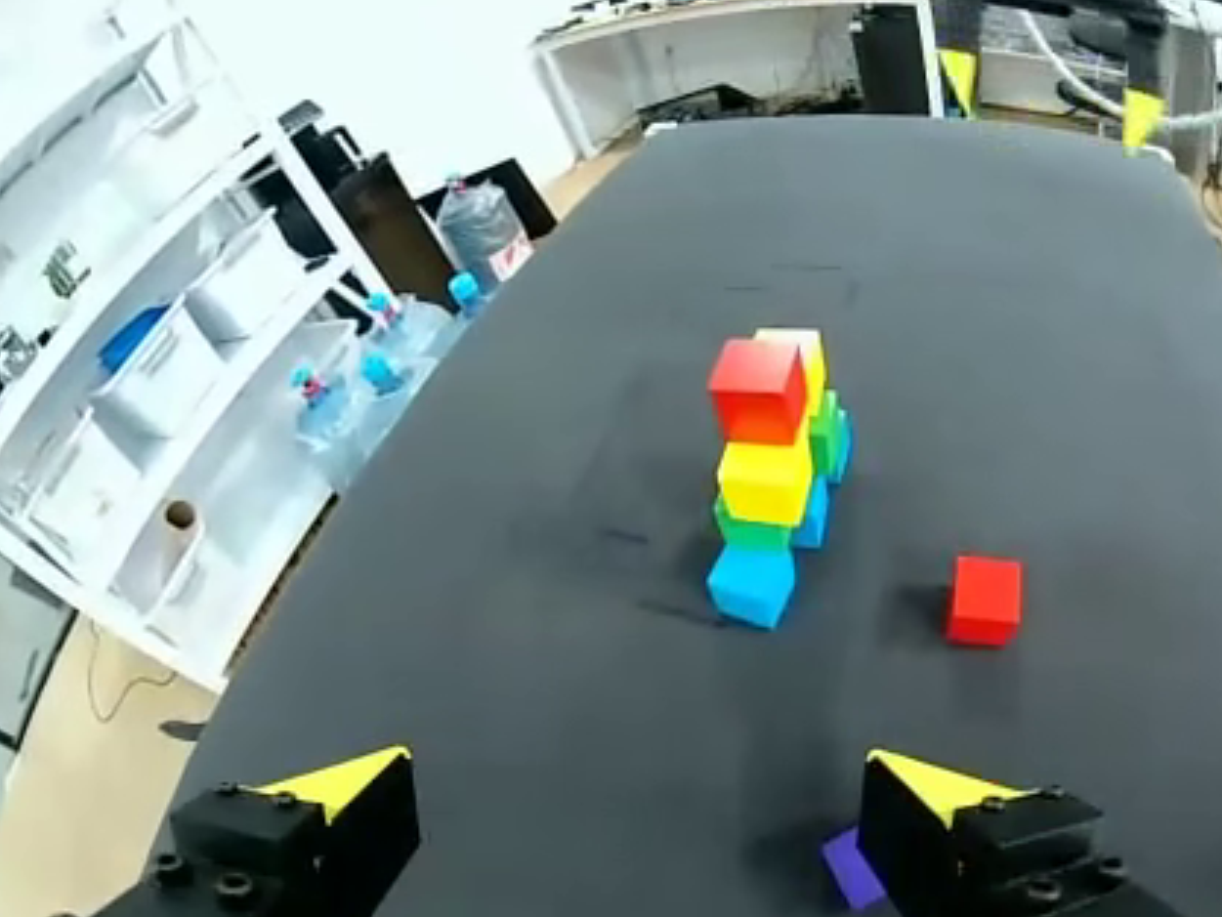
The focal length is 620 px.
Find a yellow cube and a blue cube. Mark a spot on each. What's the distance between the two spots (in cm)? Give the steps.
Yellow cube: at (766, 479), depth: about 23.5 cm
Blue cube: at (754, 581), depth: about 27.4 cm
Gap across the image: about 4.3 cm
Depth gap = 27.4 - 23.5 = 3.9 cm
Distance = sqrt(gap across the image^2 + depth gap^2) = sqrt(4.3^2 + 3.9^2) = 5.8 cm
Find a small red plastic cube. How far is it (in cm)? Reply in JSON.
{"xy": [989, 587], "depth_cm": 23.5}
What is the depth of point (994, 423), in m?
0.311
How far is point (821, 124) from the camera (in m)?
0.618
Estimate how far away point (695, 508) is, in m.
0.347
